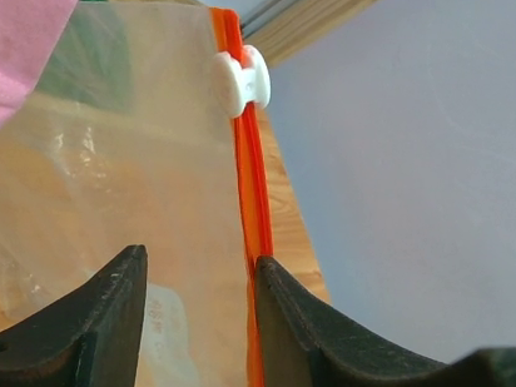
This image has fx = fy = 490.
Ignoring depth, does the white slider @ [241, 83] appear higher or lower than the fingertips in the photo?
Higher.
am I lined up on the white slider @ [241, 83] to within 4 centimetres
No.
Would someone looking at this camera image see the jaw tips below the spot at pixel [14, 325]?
No.
